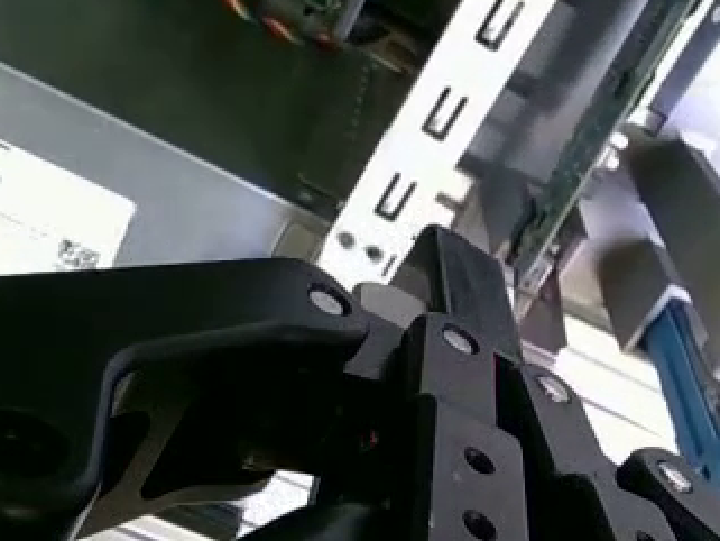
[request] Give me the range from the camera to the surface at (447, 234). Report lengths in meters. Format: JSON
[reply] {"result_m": 0.155}
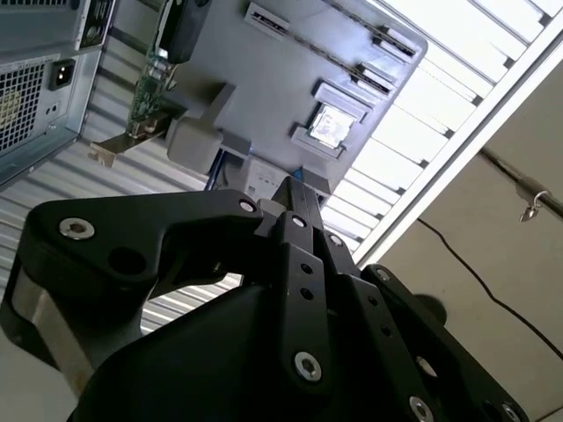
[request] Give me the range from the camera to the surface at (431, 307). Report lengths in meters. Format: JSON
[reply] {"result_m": 1.616}
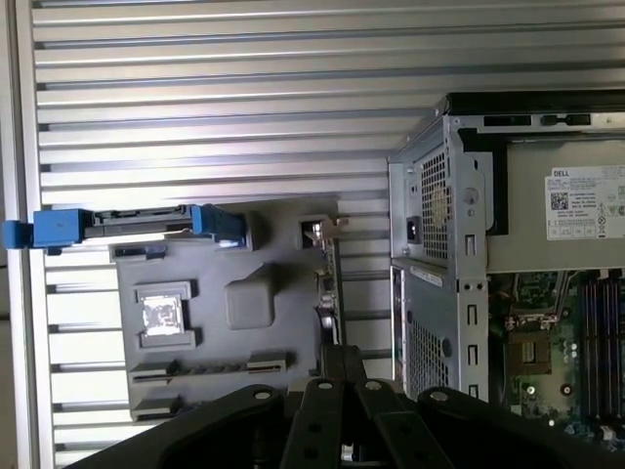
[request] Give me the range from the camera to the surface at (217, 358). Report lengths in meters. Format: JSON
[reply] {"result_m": 0.372}
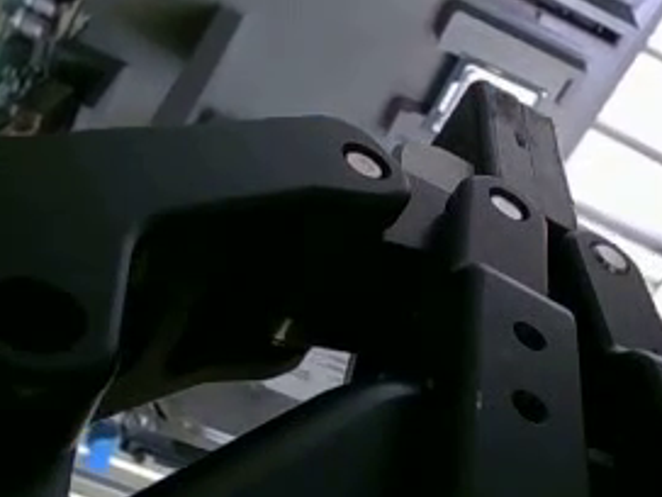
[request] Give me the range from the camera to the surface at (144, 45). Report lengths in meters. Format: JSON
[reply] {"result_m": 0.380}
